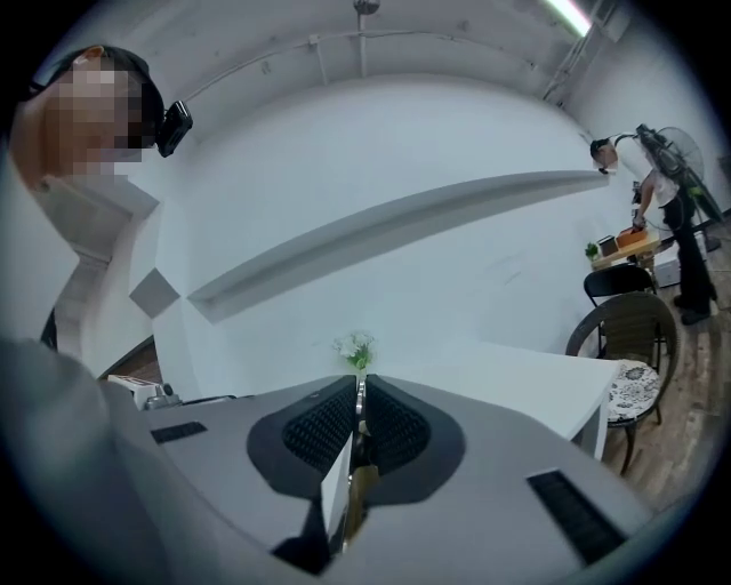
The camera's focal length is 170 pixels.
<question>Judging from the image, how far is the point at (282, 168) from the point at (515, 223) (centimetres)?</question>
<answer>139 centimetres or so.</answer>
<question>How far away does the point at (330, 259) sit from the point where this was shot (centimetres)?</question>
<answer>I'd estimate 84 centimetres.</answer>
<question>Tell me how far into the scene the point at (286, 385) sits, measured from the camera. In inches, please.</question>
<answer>Around 29 inches.</answer>
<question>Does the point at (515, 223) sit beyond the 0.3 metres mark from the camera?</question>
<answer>Yep</answer>
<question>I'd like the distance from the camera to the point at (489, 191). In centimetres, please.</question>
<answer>Approximately 84 centimetres.</answer>
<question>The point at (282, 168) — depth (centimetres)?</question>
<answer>77 centimetres.</answer>
